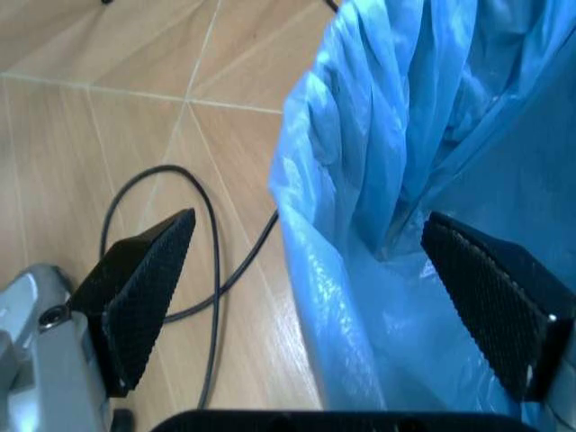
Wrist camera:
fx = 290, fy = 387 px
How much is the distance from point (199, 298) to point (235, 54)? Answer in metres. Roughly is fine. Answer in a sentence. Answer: My estimate is 0.29 m.
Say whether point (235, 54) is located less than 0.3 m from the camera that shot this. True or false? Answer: false
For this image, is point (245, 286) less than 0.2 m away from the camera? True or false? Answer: false
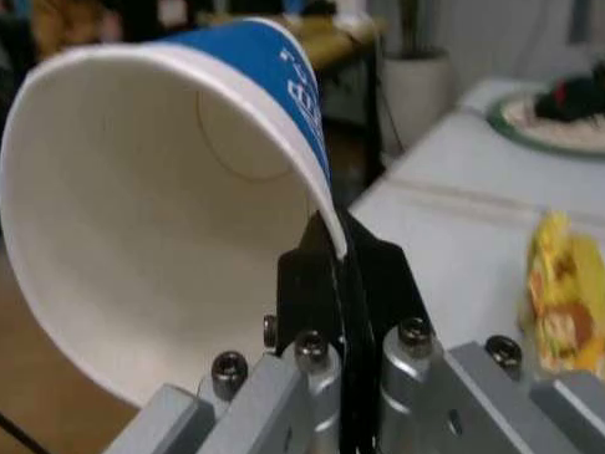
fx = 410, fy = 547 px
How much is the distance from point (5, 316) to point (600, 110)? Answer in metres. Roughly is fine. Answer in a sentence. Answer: My estimate is 1.98 m.
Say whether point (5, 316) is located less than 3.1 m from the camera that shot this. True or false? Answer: true
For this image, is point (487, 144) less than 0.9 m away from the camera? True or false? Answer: true
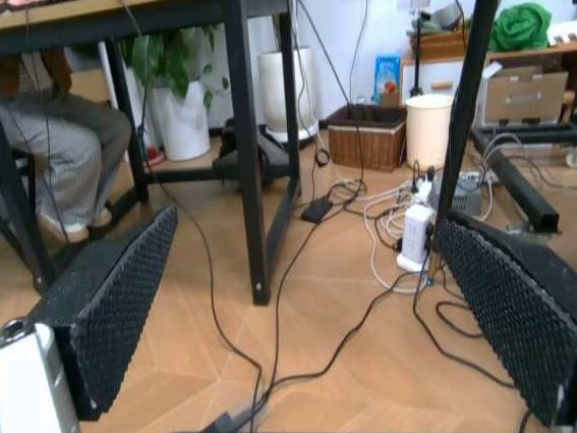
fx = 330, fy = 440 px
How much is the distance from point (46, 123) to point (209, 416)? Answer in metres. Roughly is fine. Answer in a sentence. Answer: My estimate is 0.98 m.
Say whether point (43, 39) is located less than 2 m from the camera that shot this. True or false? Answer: true
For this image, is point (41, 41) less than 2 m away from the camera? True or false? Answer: true
